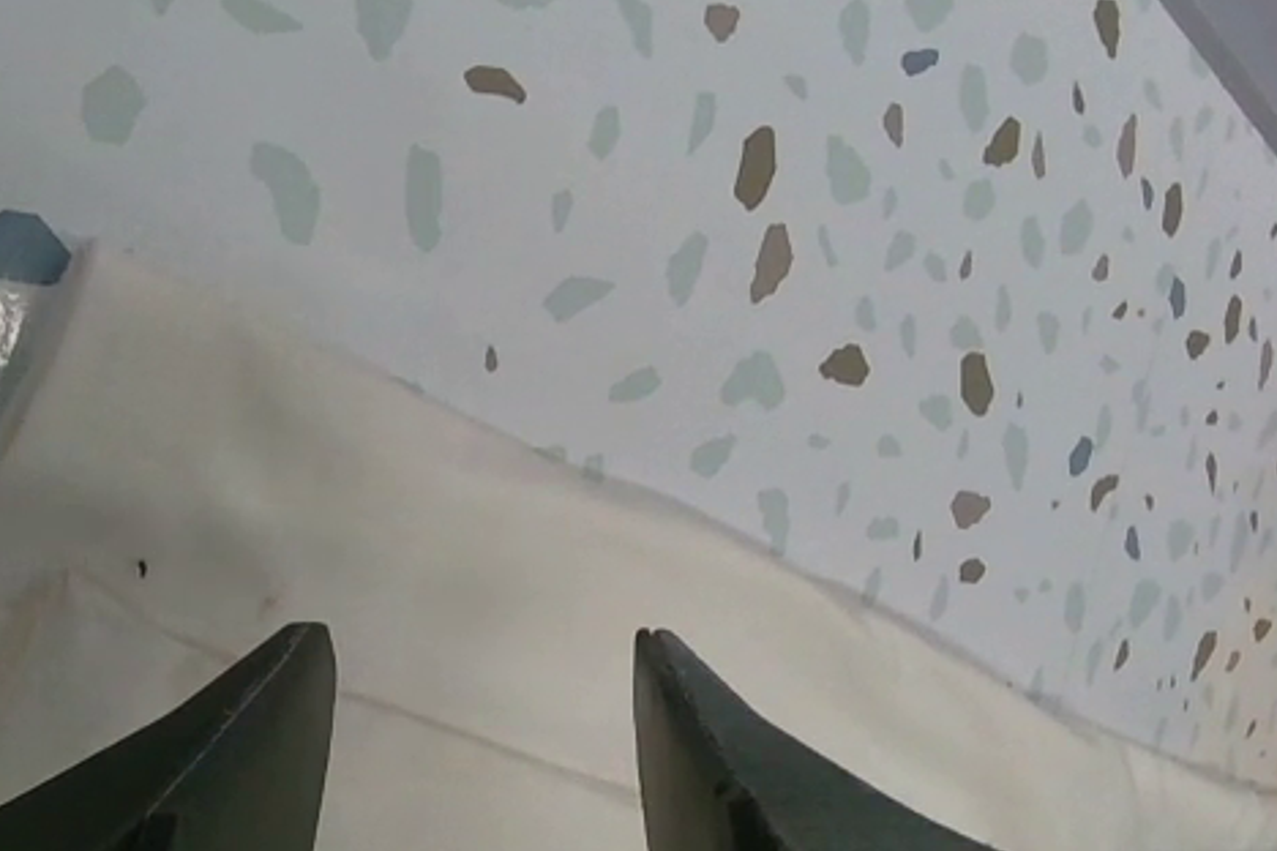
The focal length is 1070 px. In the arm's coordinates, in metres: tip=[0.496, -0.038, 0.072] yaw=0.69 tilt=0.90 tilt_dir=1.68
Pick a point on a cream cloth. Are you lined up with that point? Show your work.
Cream cloth: pixel (197, 484)
Going straight down, the gripper lands at: (305, 570)
Gap right in the image ≈ -0.019 m
Gap up in the image ≈ 0.017 m
Image right, in the arm's axes = (cos(yaw), sin(yaw)) = (cos(0.69), sin(0.69)) = (0.771, 0.637)
Image up, in the arm's axes = (-sin(yaw), cos(yaw)) = (-0.637, 0.771)
Move = gap right × image right + gap up × image up = -0.019 × (0.771, 0.637) + 0.017 × (-0.637, 0.771) = (-0.025, 0.001) m
New position = tip + move = (0.496, -0.038) + (-0.025, 0.001) = (0.471, -0.037) m
Length of the move = √((-0.025)² + 0.001²) = 0.025 m
Lined up (within 0.02 m)? 0.025 ≥ 0.02, so no
